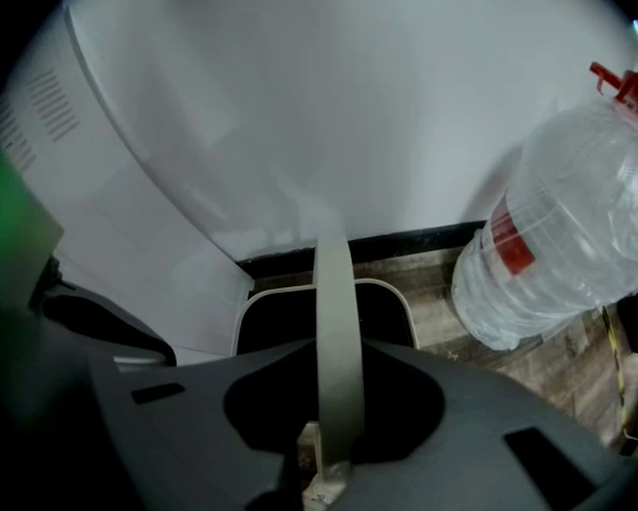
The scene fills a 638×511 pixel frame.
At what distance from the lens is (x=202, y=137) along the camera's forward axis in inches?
7.30

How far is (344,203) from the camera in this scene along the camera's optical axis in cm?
29.8

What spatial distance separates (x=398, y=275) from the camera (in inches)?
15.94

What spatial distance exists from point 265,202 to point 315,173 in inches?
4.20

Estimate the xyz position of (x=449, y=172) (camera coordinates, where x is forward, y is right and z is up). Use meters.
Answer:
(0.227, 0.233, 0.151)

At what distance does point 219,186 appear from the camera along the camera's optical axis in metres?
0.258

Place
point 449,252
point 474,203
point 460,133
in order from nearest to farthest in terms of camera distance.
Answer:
1. point 460,133
2. point 474,203
3. point 449,252

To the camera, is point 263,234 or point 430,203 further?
point 263,234

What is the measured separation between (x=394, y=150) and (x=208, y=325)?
480mm

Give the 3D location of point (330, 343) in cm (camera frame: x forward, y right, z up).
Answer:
(7.3, 0.5, -4.2)

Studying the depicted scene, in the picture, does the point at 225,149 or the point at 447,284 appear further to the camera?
the point at 447,284

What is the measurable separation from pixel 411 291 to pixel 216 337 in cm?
48.0

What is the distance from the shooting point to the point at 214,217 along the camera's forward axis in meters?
0.312

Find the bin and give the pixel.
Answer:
(280, 321)

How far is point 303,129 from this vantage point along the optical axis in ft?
0.636

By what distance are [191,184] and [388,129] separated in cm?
33.4

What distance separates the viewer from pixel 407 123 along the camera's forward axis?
175 mm

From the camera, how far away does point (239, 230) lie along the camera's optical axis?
348mm
